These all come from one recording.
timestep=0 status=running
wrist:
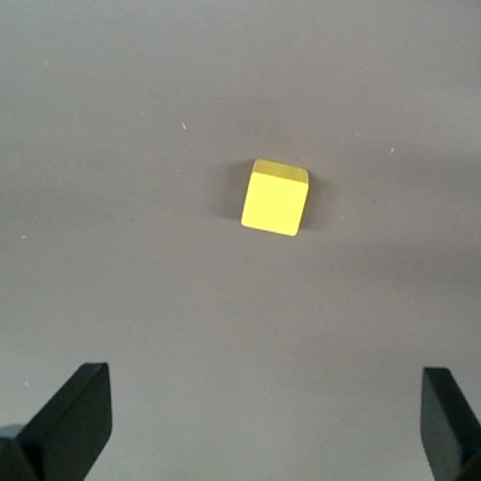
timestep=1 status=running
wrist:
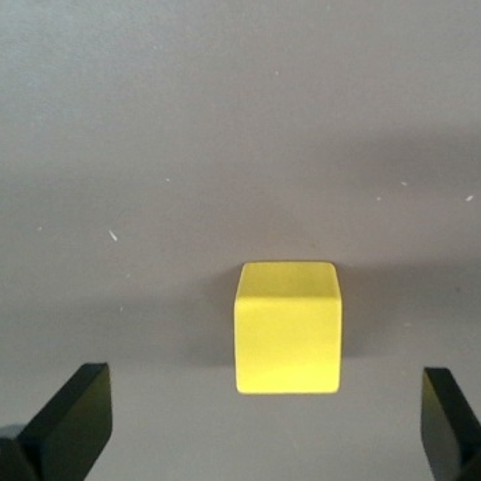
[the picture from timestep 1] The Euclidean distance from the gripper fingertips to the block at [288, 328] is 85 millimeters.
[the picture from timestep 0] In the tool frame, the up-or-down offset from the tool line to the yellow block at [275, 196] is 17 millimeters up.
